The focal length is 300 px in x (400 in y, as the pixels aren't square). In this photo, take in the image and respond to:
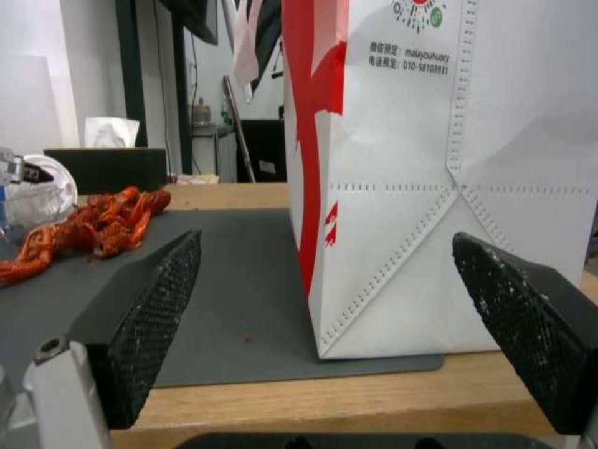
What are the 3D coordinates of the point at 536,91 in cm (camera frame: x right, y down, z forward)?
(15.1, -6.5, 19.3)

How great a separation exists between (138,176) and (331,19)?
0.665m

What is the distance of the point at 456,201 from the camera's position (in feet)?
0.666

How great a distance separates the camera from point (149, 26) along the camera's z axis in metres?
1.042

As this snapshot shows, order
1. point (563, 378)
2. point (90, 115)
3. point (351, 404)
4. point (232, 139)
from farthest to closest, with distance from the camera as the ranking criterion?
point (232, 139), point (90, 115), point (351, 404), point (563, 378)

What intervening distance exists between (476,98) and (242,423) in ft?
0.677

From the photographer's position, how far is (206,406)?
0.183 meters

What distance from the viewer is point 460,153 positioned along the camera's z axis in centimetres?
19.6

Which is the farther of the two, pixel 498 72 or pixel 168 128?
pixel 168 128

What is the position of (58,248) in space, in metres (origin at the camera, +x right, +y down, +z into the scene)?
(-0.308, 0.020, 0.377)

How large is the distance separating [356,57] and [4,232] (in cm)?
53.5

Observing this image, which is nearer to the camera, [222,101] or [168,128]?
[168,128]

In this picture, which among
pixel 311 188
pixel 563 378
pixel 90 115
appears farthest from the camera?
pixel 90 115

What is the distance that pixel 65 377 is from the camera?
65mm

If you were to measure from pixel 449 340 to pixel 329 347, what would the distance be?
0.300 ft

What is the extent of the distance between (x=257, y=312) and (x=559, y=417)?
224 mm

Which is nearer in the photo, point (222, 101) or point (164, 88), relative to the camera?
point (164, 88)

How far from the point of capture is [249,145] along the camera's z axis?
2814mm

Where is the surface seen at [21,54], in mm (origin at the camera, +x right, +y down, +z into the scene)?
(-655, -302, 696)

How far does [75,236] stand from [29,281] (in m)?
0.062

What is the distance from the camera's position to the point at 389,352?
0.722ft

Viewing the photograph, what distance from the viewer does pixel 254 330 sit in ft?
0.818

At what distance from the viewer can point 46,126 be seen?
725 millimetres
